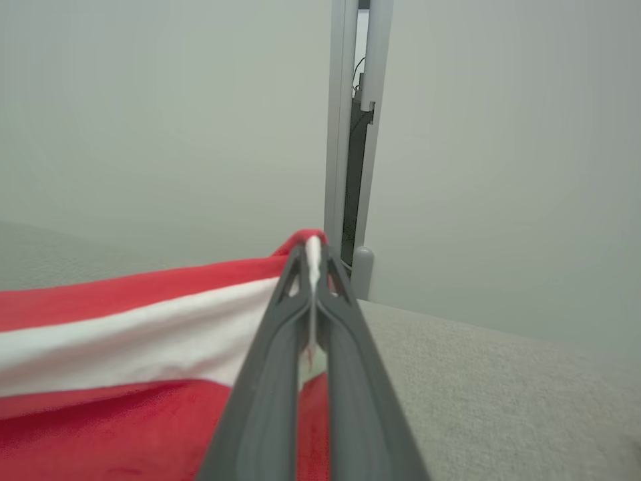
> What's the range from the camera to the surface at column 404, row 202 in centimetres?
The surface at column 404, row 202 sits about 57.6 centimetres away.
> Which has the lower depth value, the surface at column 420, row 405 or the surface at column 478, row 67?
Closer: the surface at column 420, row 405
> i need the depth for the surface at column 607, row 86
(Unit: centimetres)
Approximately 42.4 centimetres.
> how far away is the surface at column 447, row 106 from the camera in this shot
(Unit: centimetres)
48.9 centimetres.
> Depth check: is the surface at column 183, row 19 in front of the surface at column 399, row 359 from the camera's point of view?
Nope.
